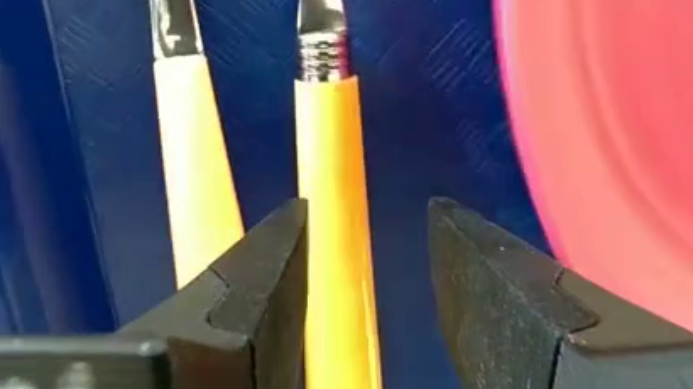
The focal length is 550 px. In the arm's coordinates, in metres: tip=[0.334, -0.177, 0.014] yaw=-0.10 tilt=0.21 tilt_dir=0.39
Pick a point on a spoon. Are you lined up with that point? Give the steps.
Spoon: pixel (318, 22)
Spot straight below the gripper: (365, 209)
Gap right in the image ≈ -0.008 m
Gap up in the image ≈ 0.039 m
Image right, in the arm's axes = (cos(yaw), sin(yaw)) = (cos(-0.10), sin(-0.10)) = (0.995, -0.100)
Image up, in the arm's axes = (-sin(yaw), cos(yaw)) = (0.100, 0.995)
Move = gap right × image right + gap up × image up = -0.008 × (0.995, -0.100) + 0.039 × (0.100, 0.995) = (-0.004, 0.040) m
Target = tip + move = (0.334, -0.177) + (-0.004, 0.040) = (0.330, -0.137) m
Length of the move = √((-0.004)² + 0.040²) = 0.040 m
Lined up (within 0.02 m)? 0.040 ≥ 0.02, so no
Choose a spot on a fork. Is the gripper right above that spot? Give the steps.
Fork: pixel (173, 39)
Spot straight below the gripper: (365, 209)
Gap right in the image ≈ -0.039 m
Gap up in the image ≈ 0.036 m
Image right, in the arm's axes = (cos(yaw), sin(yaw)) = (cos(-0.10), sin(-0.10)) = (0.995, -0.100)
Image up, in the arm's axes = (-sin(yaw), cos(yaw)) = (0.100, 0.995)
Move = gap right × image right + gap up × image up = -0.039 × (0.995, -0.100) + 0.036 × (0.100, 0.995) = (-0.035, 0.040) m
Target = tip + move = (0.334, -0.177) + (-0.035, 0.040) = (0.299, -0.137) m
Length of the move = √((-0.035)² + 0.040²) = 0.053 m
Lined up (within 0.02 m)? 0.053 ≥ 0.02, so no
